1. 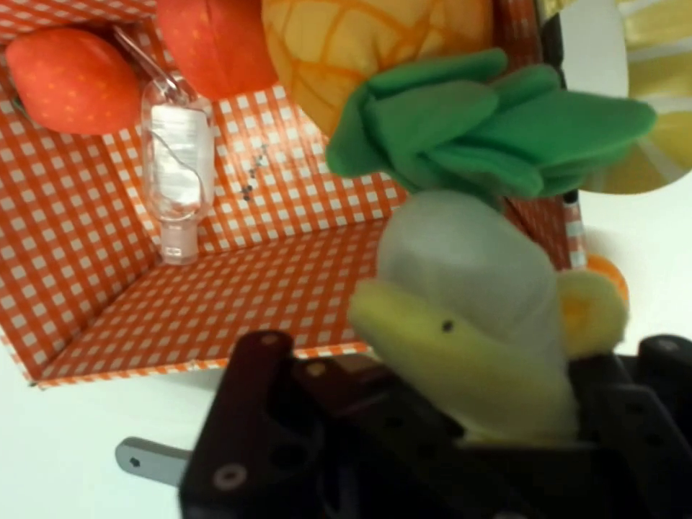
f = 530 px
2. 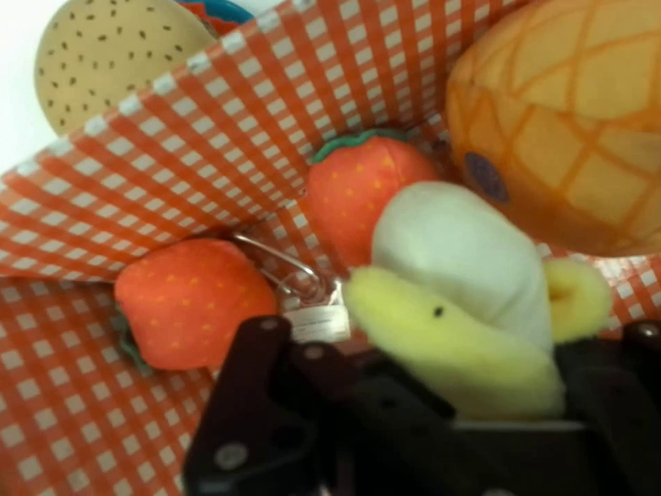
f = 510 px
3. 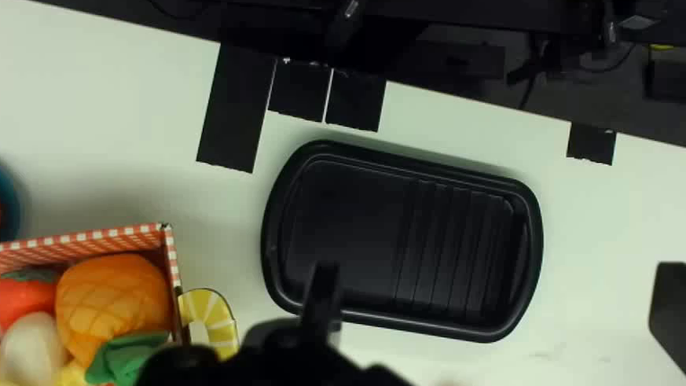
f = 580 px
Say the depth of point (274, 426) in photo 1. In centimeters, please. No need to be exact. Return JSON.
{"value_cm": 10}
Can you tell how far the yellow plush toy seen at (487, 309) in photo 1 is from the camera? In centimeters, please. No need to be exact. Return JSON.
{"value_cm": 11}
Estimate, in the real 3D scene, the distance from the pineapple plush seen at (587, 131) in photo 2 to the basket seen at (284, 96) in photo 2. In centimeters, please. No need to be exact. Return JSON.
{"value_cm": 9}
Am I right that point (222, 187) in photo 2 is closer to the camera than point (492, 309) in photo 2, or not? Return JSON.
{"value": false}
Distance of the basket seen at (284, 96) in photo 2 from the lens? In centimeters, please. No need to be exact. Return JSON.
{"value_cm": 16}
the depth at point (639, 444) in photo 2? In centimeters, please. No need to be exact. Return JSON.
{"value_cm": 8}
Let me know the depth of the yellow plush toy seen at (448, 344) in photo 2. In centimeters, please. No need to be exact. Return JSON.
{"value_cm": 11}
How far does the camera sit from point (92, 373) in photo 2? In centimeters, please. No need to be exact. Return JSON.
{"value_cm": 19}
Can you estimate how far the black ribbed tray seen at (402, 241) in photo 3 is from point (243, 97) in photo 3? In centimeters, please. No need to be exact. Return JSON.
{"value_cm": 19}
